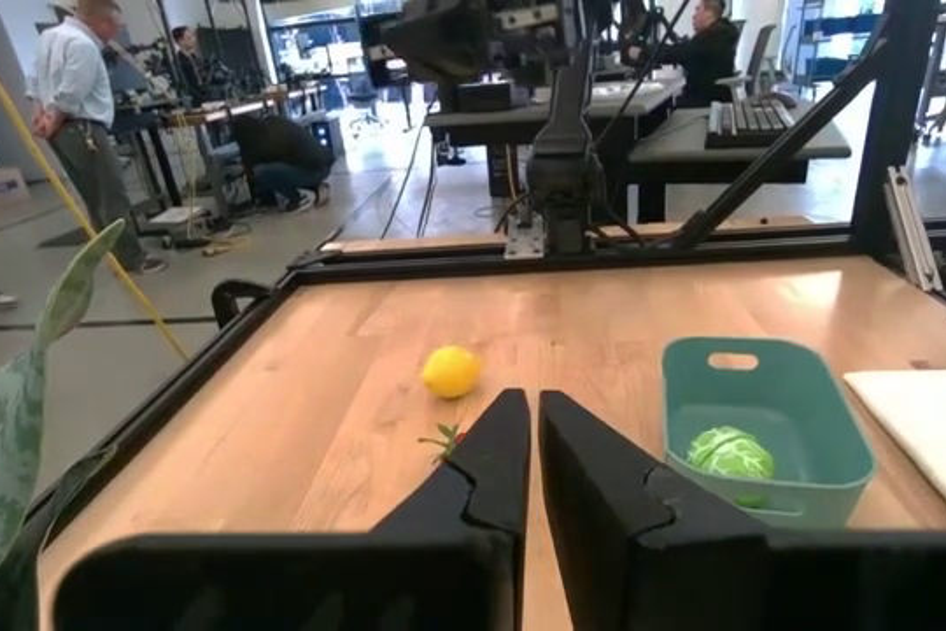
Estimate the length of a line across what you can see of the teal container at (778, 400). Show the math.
Physical span ≈ 12.3 cm
Edge pixels: (666, 433), (861, 433)
Span in the image = 861 − 666 = 195 px
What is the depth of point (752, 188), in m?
0.657
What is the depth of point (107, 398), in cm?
213.7
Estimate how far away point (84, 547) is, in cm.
36.0
